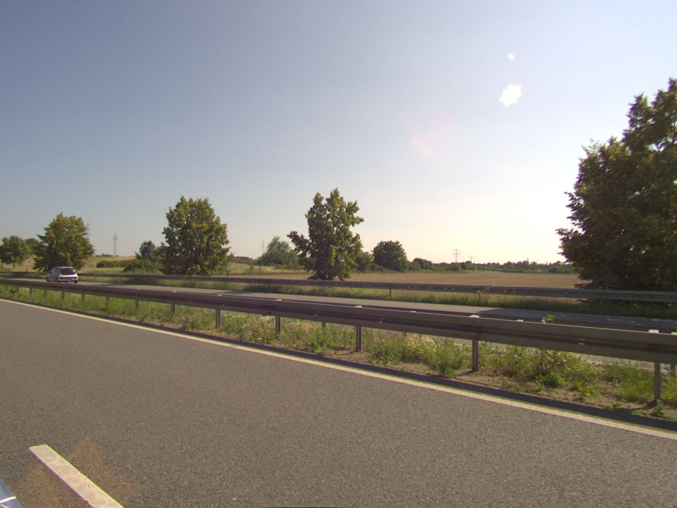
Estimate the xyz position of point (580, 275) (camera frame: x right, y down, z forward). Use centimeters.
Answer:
(929, 82, 1706)

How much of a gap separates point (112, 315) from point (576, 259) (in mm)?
18205

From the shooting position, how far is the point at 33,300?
51.6ft

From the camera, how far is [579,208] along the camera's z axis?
56.3 feet

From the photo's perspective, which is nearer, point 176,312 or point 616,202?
point 176,312

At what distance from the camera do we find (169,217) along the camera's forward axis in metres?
35.0

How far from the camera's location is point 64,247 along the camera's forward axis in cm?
5276

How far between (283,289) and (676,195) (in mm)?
16810

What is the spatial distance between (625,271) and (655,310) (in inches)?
115

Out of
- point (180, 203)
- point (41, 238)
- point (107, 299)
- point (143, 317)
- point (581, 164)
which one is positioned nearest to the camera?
point (143, 317)

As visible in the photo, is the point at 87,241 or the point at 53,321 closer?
the point at 53,321

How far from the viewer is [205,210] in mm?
35519

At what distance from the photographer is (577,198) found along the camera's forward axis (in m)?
17.3

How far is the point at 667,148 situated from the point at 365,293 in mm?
12078

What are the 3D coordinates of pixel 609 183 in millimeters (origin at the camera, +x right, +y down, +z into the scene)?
(9853, -2523, 16243)

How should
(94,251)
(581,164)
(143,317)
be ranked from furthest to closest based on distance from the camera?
(94,251), (581,164), (143,317)

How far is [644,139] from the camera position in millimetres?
16006

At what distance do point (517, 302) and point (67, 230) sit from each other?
182 feet

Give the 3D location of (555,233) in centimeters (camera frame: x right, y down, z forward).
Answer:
(907, -87, 1850)

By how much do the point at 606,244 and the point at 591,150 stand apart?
4.06 m

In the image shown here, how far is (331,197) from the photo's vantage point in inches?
1063

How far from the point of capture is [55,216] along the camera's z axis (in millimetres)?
53123

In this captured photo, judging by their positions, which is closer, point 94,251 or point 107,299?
point 107,299
